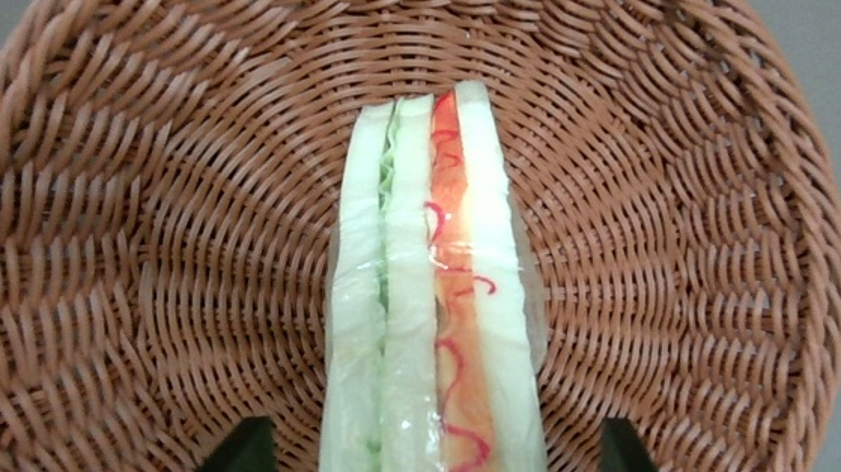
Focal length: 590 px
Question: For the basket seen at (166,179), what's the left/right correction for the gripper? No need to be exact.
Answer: Should be 4 in left.

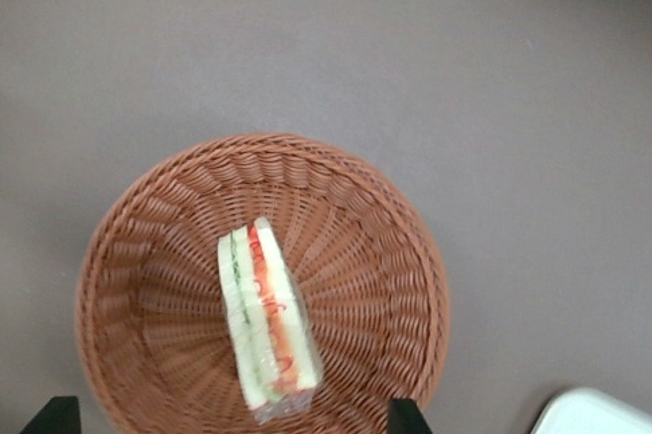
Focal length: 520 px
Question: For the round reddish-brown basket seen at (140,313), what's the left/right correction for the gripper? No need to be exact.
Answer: Should be 4 in left.

